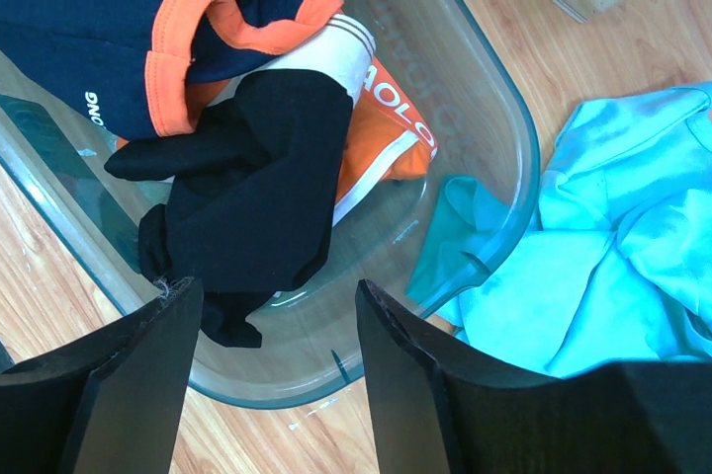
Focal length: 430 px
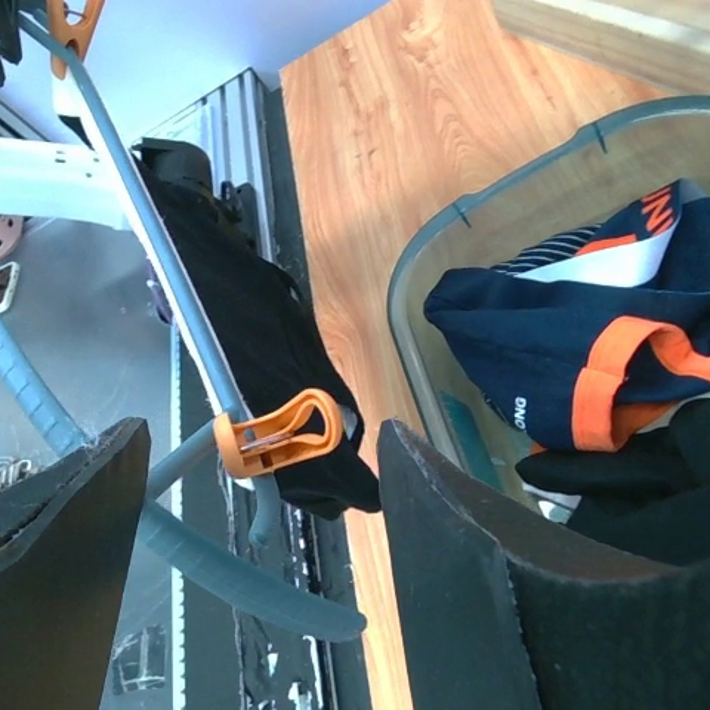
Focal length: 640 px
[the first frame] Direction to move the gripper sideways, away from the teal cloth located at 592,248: left.
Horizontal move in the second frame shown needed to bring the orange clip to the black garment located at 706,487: right.
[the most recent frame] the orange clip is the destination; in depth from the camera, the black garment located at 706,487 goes closer
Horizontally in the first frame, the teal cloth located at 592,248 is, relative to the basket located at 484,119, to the right.
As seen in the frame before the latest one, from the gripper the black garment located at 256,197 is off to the left.
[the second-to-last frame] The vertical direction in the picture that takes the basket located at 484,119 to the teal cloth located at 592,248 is down.
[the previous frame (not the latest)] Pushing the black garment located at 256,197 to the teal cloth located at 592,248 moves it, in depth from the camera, farther
